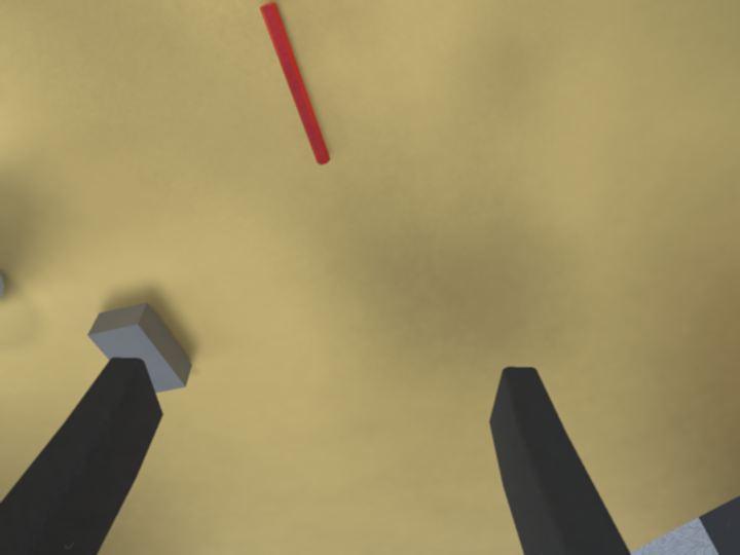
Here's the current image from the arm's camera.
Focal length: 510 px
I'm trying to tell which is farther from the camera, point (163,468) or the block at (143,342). Point (163,468)
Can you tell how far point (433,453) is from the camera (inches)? Approximately 18.6 in
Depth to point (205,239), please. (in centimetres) Approximately 30.7 cm
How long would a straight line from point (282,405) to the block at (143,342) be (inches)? Approximately 5.1 in
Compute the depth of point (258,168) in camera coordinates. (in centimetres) Approximately 27.8 cm
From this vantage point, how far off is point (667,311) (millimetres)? Approximately 365 mm
